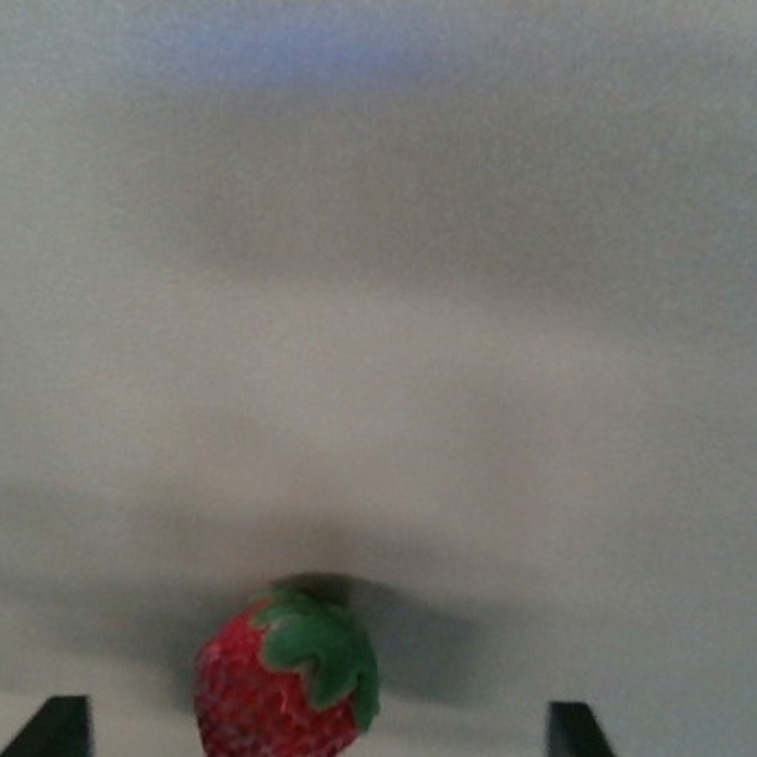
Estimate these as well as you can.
Q: If I'm looking through this camera, how far away is the strawberry @ (286, 675)?
1) 6.4 cm
2) 30.1 cm
3) 13.9 cm
A: 3)
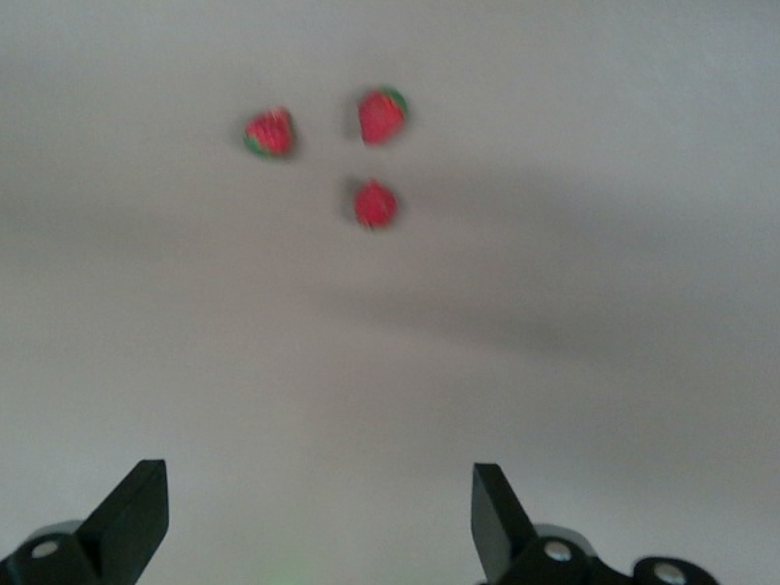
Q: If I'm looking through this camera, how far away is the strawberry @ (268, 136)?
1) 16.5 cm
2) 35.8 cm
A: 2)
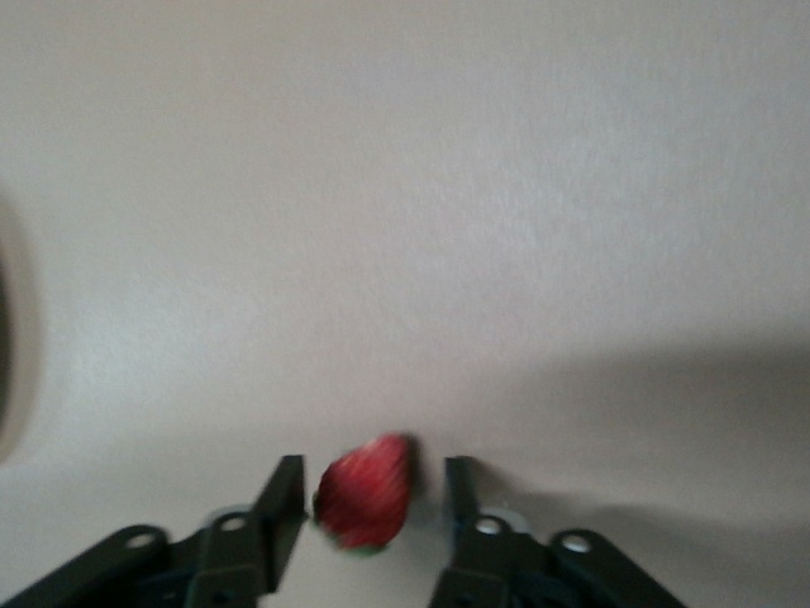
Q: If I'm looking through this camera, how far away is the strawberry?
1) 14.8 cm
2) 31.7 cm
3) 6.9 cm
A: 1)
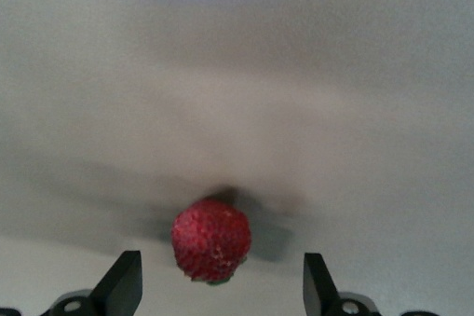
Q: If I'm looking through this camera, how far away is the strawberry?
1) 13.0 cm
2) 27.3 cm
A: 1)
